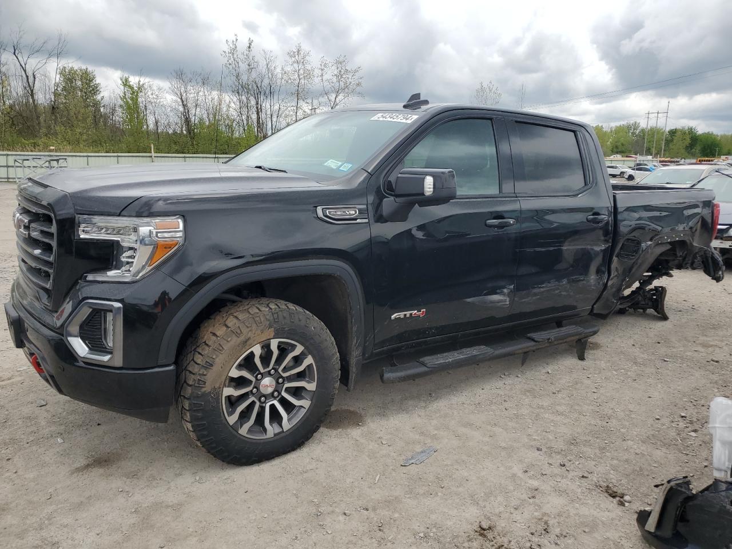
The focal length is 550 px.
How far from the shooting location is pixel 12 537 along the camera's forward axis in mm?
2344

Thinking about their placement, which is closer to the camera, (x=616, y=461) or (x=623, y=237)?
(x=616, y=461)

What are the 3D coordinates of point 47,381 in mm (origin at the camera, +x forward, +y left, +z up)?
(2709, 1581, -533)

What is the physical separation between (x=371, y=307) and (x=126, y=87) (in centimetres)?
3343

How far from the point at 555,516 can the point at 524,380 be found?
69.4 inches

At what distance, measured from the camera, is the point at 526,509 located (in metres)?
2.64

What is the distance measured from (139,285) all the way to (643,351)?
4.50 m

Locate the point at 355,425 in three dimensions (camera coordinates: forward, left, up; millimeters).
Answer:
(3438, 67, -953)

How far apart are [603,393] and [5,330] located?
16.4 feet

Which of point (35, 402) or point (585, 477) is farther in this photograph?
point (35, 402)

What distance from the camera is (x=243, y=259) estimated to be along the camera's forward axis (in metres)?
2.61

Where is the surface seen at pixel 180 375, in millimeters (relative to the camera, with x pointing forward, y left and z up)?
(2670, 906, -494)

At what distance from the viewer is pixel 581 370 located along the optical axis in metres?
4.54

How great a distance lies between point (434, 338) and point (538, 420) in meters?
0.88

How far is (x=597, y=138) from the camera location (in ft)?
15.5

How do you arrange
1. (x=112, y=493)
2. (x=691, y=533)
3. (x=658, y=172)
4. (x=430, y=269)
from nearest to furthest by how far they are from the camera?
1. (x=691, y=533)
2. (x=112, y=493)
3. (x=430, y=269)
4. (x=658, y=172)

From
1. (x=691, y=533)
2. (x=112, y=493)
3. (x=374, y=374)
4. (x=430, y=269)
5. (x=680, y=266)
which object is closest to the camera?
(x=691, y=533)

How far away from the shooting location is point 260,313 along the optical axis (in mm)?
2738

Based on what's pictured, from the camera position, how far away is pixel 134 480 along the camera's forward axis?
2.80 meters

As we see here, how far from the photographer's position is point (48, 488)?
106 inches

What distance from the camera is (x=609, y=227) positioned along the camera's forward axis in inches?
175

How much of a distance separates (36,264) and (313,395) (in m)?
1.56

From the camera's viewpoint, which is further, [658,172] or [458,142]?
[658,172]
